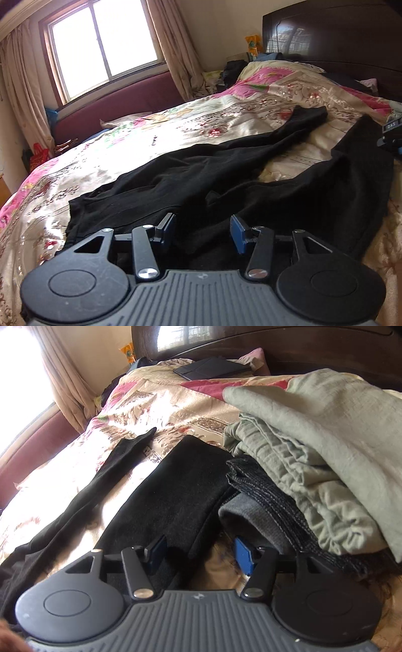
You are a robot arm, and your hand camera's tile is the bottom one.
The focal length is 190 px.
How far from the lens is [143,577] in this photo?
0.07 meters

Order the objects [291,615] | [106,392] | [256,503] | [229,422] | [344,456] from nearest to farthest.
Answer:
[291,615]
[344,456]
[256,503]
[229,422]
[106,392]

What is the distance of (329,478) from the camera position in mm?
76

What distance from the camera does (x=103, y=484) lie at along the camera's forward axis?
1.021ft

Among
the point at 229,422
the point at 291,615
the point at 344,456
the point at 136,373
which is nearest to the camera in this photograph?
the point at 291,615

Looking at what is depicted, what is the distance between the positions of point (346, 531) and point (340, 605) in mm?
35

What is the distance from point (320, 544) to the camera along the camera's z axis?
0.08 meters

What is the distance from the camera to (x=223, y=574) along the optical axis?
0.453ft

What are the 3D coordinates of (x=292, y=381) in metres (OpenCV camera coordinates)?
(0.131, -0.158, 0.201)

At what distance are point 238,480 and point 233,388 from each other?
0.296 ft

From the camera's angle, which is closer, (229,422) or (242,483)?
(242,483)

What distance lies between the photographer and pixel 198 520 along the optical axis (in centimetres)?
15.0

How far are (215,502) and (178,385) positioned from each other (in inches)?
14.09

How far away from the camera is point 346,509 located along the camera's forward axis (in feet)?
0.20

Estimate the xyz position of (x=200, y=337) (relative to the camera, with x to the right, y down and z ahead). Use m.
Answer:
(0.007, -0.603, 0.532)

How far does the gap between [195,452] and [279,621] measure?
0.18 metres

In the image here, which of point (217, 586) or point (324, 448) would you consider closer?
point (324, 448)

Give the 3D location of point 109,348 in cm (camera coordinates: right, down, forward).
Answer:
(-93.5, -152.6, 133.1)

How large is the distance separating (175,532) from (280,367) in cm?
53.9

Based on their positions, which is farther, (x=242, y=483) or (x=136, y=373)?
(x=136, y=373)

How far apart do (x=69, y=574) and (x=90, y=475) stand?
42.1 centimetres

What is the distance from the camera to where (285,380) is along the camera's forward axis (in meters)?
0.25

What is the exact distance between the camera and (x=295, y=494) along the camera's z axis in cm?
9.5
